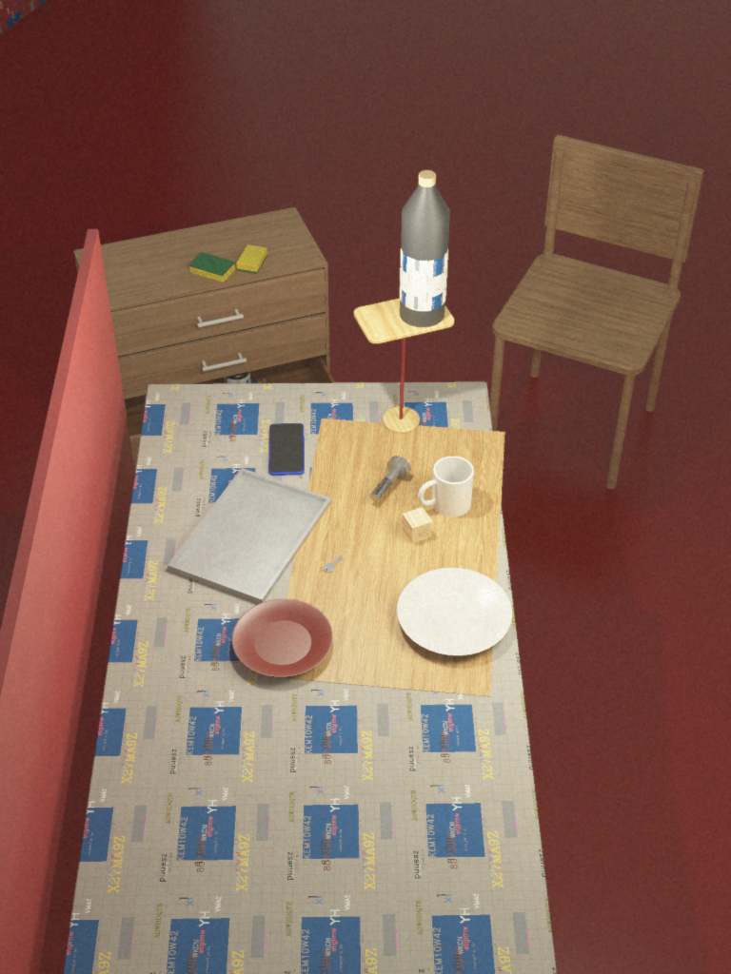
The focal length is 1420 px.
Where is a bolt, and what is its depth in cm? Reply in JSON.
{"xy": [395, 471], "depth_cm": 278.5}
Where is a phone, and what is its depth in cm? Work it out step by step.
Position in the image: (286, 449)
Edges: (268, 449), (304, 449)
Size in the image = 304 - 268 = 36 px
Physical size ≈ 7.1 cm
Depth = focal length · physical size / size in the image = 1420 · 7.1 / 36 = 280.1 cm
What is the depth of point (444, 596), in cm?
259.1
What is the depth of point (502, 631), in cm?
251.4
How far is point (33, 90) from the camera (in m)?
5.80
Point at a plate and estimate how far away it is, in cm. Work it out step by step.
Position in the image: (282, 637)
Edges: (232, 637), (332, 637)
Size in the image = 332 - 232 = 100 px
Physical size ≈ 17.7 cm
Depth = focal length · physical size / size in the image = 1420 · 17.7 / 100 = 251.3 cm
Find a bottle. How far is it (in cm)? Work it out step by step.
Position in the image: (424, 255)
Edges: (400, 248), (447, 249)
Size in the image = √((447 - 400)² + (249 - 248)²) = 47 px
Physical size ≈ 8.6 cm
Depth = focal length · physical size / size in the image = 1420 · 8.6 / 47 = 259.8 cm
